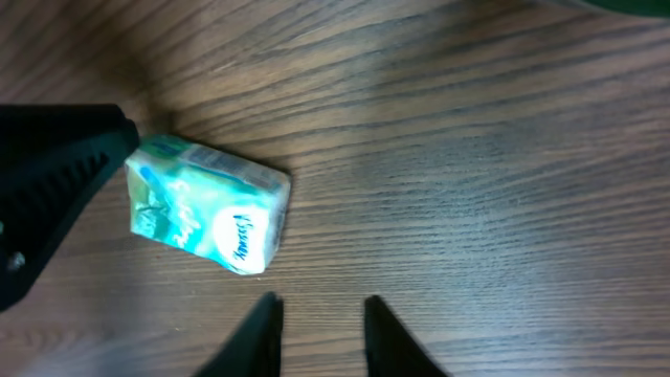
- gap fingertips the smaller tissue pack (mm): 81
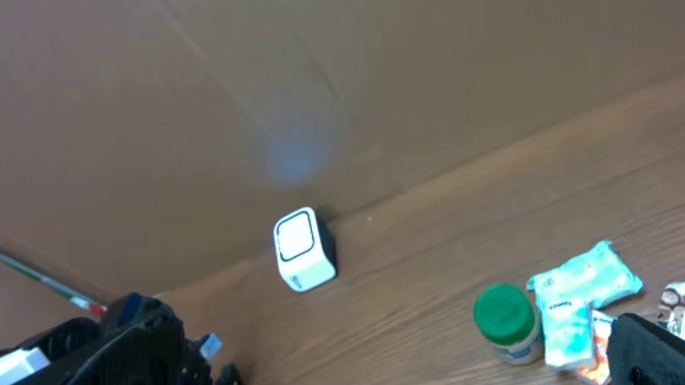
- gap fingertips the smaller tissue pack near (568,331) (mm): 437
